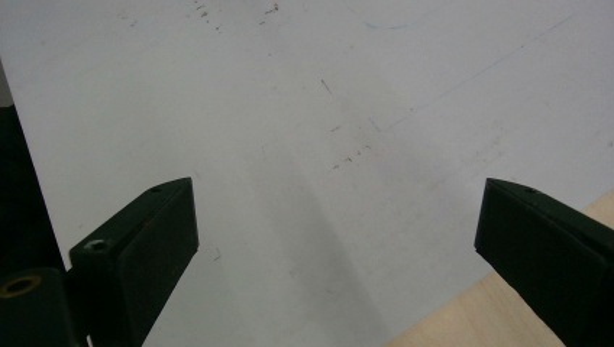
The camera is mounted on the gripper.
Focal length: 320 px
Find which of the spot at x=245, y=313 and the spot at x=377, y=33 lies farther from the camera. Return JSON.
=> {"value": "spot at x=377, y=33"}
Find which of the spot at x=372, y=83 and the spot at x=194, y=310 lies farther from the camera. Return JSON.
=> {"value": "spot at x=372, y=83"}
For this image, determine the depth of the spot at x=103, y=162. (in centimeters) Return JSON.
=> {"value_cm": 25.0}
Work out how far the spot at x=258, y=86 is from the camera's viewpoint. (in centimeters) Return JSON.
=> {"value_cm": 26.4}
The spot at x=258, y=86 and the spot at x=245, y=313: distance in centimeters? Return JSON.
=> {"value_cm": 17.5}
